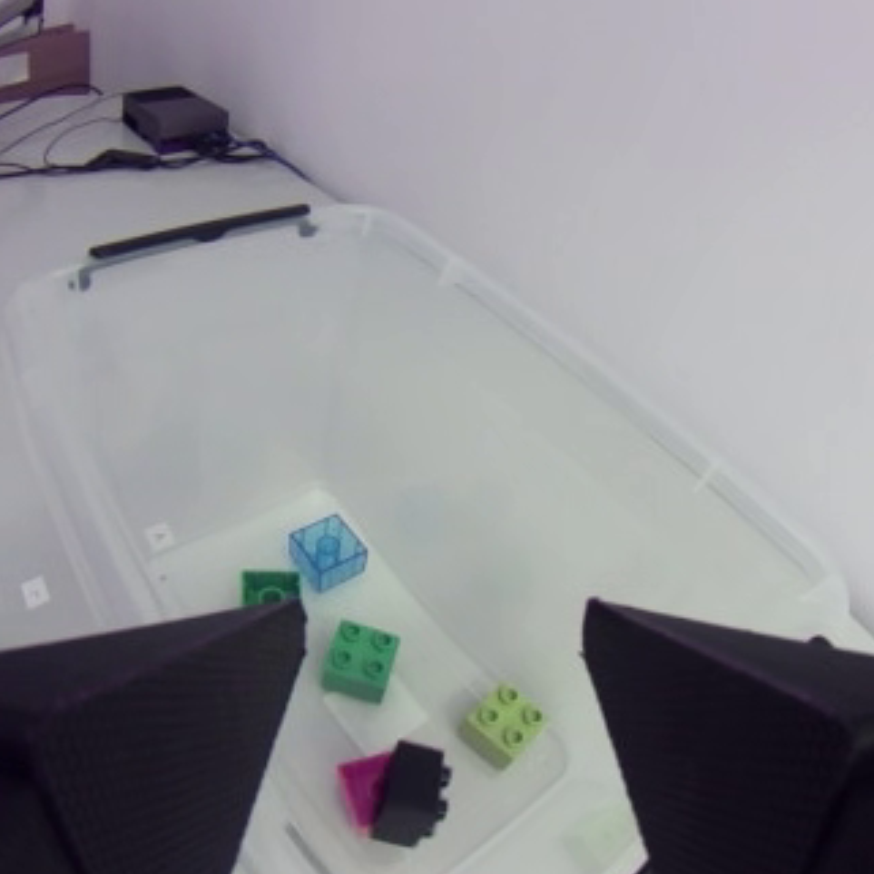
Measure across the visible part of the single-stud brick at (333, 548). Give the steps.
Actual size ≈ 3.8 cm
Edges: (296, 567), (357, 537)
Size in pixels = √((357 - 296)² + (567 - 537)²) = 68 px
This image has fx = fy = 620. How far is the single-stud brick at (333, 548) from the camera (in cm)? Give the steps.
Depth = focal length · actual size / size in pixels = 620 · 3.8 / 68 = 34.6 cm
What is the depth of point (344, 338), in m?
0.322
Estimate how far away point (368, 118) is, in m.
0.658
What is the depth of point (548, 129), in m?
0.497
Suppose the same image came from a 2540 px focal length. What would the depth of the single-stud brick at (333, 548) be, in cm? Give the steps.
Depth = focal length · actual size / size in pixels = 2540 · 3.8 / 68 = 141.9 cm
